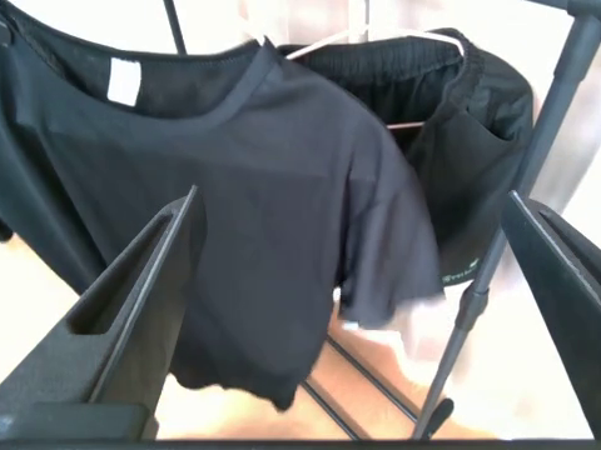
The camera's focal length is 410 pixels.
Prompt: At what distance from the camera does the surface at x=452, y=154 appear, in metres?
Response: 0.498

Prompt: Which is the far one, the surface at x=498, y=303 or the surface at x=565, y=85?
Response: surface at x=498, y=303

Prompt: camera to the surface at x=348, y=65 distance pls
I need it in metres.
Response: 0.483

